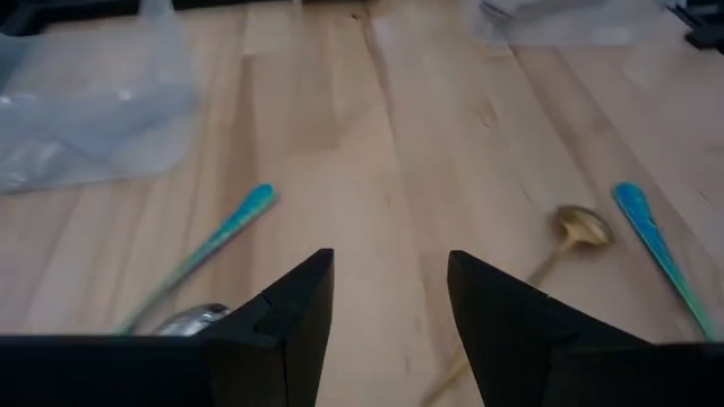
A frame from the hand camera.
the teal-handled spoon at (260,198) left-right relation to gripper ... left
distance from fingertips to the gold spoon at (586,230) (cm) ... 20.0
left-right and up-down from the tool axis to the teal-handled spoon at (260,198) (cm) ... left: 8.9, then down: 3.3
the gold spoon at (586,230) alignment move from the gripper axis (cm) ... right: 14.2, then down: 4.5
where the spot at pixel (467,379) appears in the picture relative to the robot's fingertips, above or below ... below
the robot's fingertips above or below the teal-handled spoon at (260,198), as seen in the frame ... below
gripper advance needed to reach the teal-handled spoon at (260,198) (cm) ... 16.4
